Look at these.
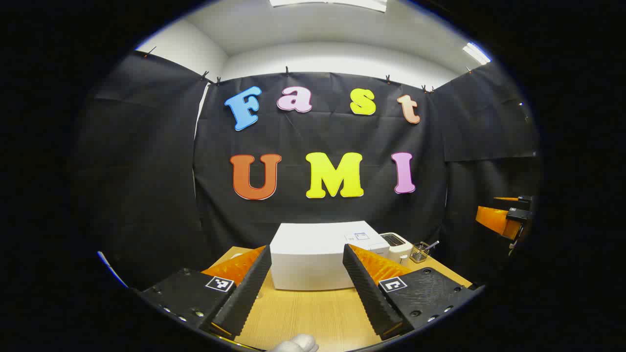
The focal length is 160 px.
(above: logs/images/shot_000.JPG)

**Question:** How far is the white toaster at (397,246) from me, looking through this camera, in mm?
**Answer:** 511mm

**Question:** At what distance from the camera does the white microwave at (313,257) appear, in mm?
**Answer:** 406mm

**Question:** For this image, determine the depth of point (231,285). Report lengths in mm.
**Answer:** 62mm

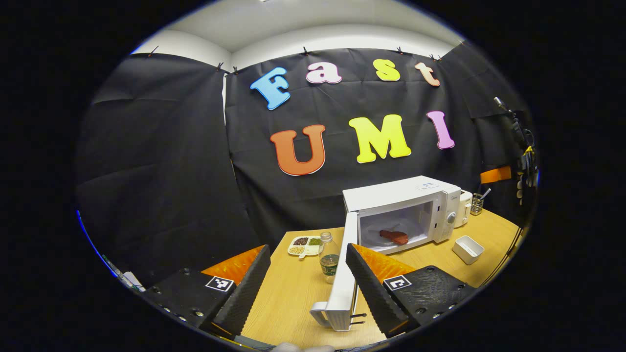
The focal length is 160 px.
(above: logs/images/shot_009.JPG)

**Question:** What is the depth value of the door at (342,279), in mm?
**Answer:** 167mm

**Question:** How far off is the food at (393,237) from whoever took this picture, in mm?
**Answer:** 466mm

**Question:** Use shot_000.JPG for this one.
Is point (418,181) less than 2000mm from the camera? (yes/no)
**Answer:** Yes

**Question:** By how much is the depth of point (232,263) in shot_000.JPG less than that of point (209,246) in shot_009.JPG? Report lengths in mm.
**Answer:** 482mm

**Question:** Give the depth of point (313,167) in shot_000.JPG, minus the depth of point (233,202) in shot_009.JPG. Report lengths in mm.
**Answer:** 126mm

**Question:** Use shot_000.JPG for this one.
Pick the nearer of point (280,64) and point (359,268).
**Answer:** Point (359,268)

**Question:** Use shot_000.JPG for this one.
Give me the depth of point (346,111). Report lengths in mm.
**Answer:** 885mm

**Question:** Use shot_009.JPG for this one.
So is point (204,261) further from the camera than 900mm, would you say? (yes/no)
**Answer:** No

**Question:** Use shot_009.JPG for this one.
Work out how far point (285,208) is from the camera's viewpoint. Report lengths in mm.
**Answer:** 843mm

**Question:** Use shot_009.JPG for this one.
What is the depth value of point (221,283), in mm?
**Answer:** 61mm

